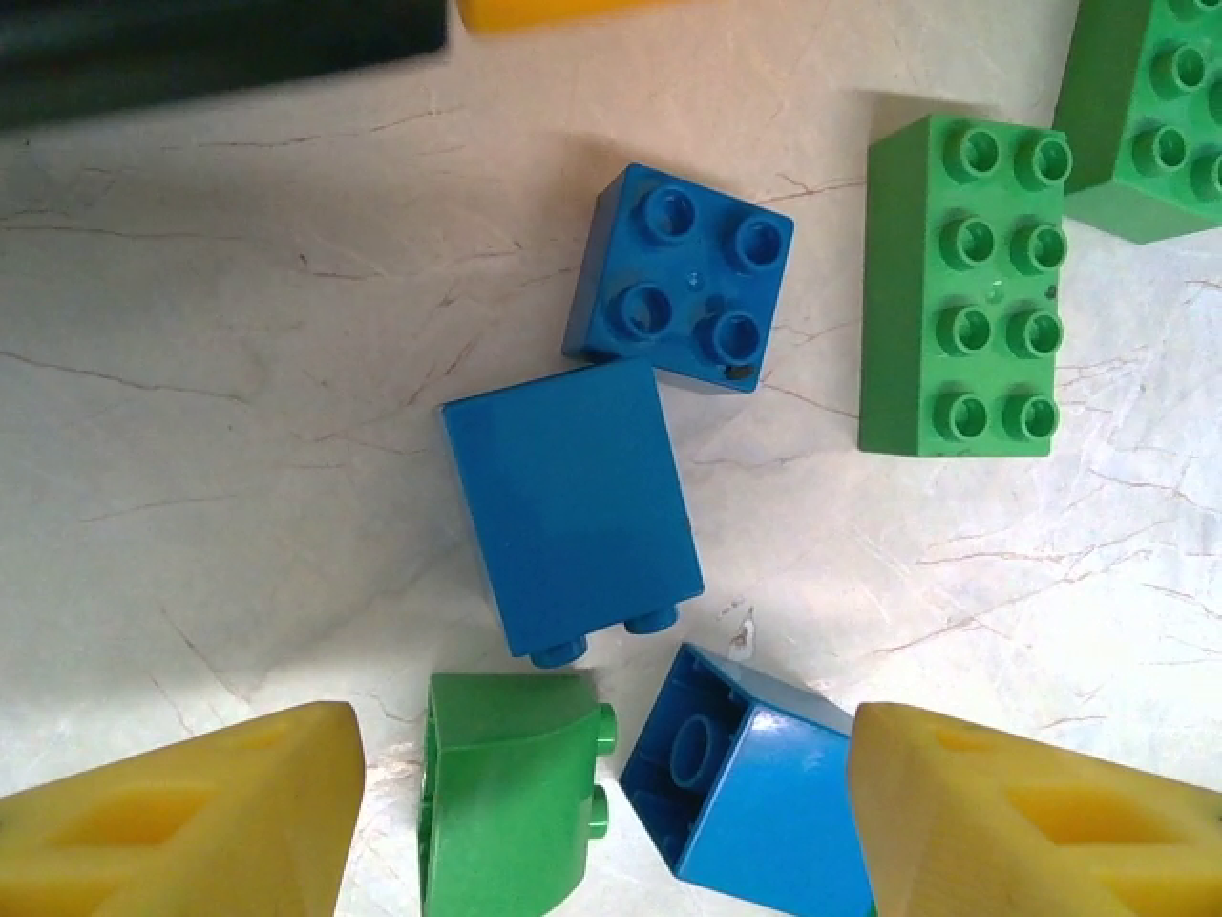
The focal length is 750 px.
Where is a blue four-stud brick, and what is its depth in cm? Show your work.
Pixel: (682, 279)
Opposite edges: (659, 368), (702, 188)
Span in pixels = sqrt((702 - 659)^2 + (368 - 188)^2) = 185 px
Actual span ≈ 3.1 cm
Distance = focal length * actual span / span in pixels = 750 * 3.1 / 185 = 12.6 cm
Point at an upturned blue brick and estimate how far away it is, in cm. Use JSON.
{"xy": [757, 784], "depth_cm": 12.2}
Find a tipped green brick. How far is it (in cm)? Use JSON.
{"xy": [508, 791], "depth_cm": 11.4}
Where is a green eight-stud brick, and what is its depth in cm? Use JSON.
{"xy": [965, 283], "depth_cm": 14.0}
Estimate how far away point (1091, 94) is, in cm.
15.8
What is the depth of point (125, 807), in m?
0.069
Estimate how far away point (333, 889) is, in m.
0.085
